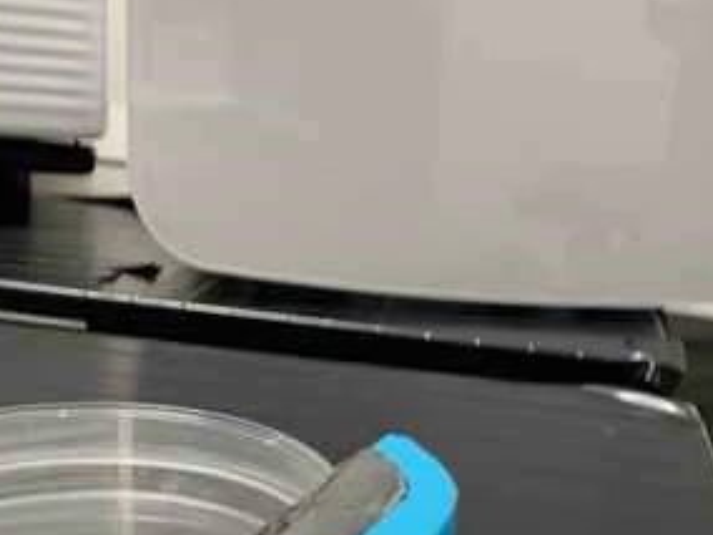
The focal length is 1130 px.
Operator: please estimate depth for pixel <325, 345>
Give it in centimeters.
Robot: 37.3cm
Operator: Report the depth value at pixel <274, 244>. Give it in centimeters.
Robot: 39.3cm
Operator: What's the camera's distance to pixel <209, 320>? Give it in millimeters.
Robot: 374mm
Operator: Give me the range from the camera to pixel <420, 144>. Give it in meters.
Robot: 0.386m
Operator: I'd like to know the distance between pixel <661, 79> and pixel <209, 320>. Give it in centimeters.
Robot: 17.0cm
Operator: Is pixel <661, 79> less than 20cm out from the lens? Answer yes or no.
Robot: no
